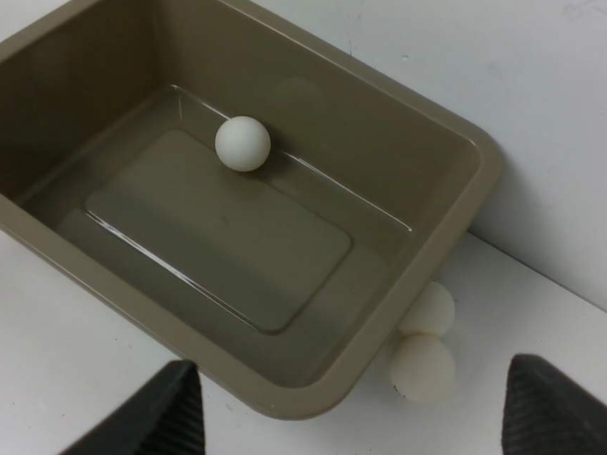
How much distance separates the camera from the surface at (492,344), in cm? 42.6
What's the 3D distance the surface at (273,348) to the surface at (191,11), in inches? 10.0
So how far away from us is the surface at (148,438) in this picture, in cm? 8.9
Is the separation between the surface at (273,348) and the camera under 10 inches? nope
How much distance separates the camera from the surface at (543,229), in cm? 43.6
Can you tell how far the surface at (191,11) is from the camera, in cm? 48.0
